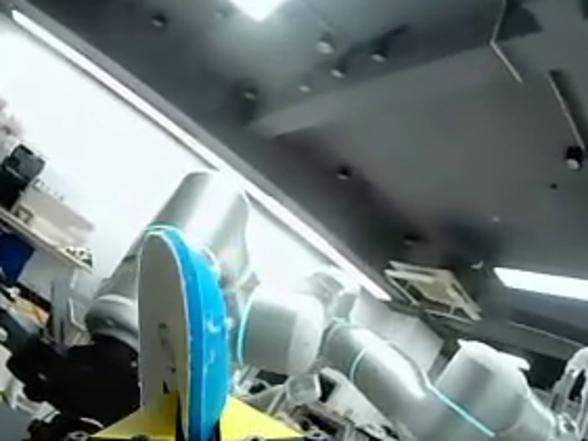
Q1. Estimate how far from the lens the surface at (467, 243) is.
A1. 205.2 inches

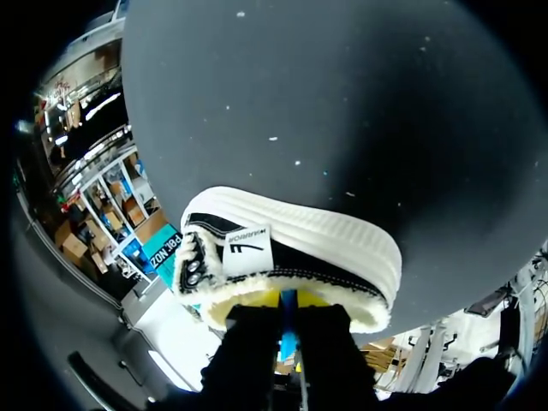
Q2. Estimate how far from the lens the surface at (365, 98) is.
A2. 2.5 inches

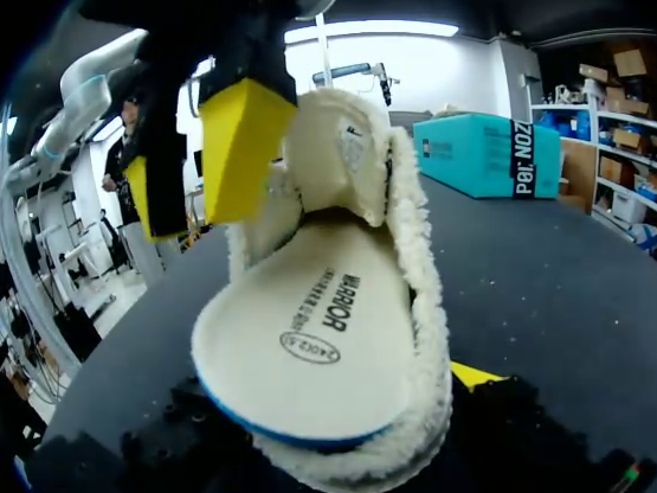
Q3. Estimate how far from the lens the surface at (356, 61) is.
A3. 108.9 inches

